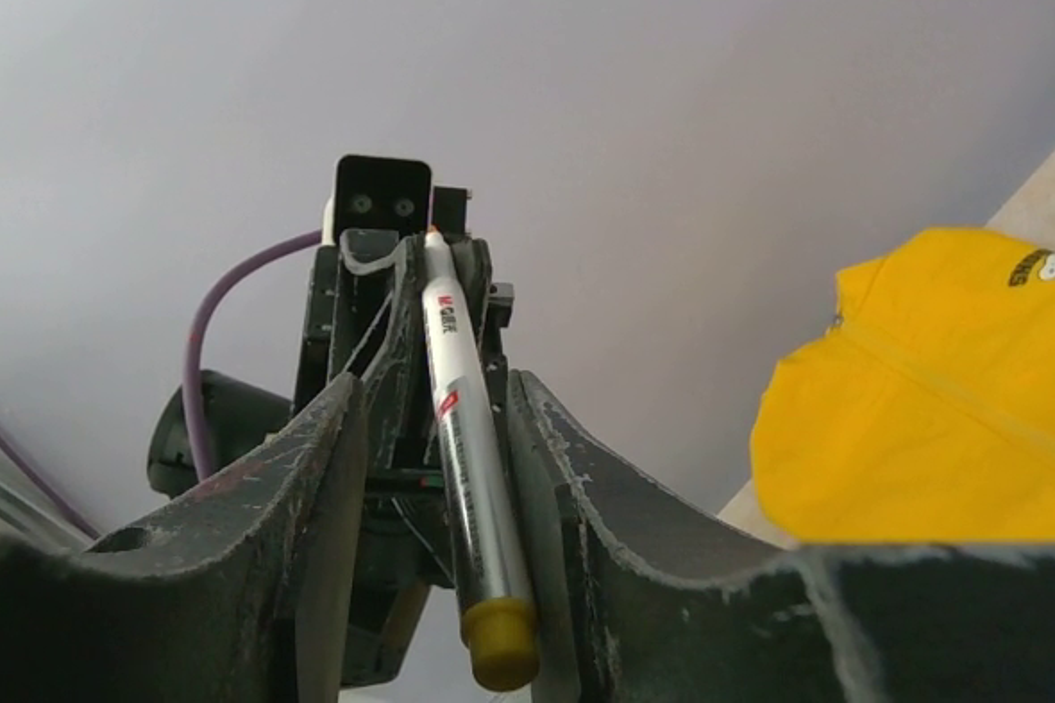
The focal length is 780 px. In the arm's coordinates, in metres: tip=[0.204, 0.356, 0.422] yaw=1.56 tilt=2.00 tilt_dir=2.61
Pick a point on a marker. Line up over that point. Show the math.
Marker: pixel (492, 582)
Where the gripper would land: (442, 389)
Gap right in the image: about -0.004 m
Gap up in the image: about -0.046 m
Image right, in the arm's axes = (cos(yaw), sin(yaw)) = (cos(1.56), sin(1.56)) = (0.011, 1.000)
Image up, in the arm's axes = (-sin(yaw), cos(yaw)) = (-1.000, 0.011)
Move = gap right * image right + gap up * image up = -0.004 * (0.011, 1.000) + (-0.046) * (-1.000, 0.011) = (0.046, -0.005) m
New position = tip + move = (0.204, 0.356) + (0.046, -0.005) = (0.250, 0.351) m
Length of the move = sqrt(0.046^2 + (-0.005)^2) = 0.046 m
Lined up before the move (within 0.02 m)? 0.046 >= 0.02, so no
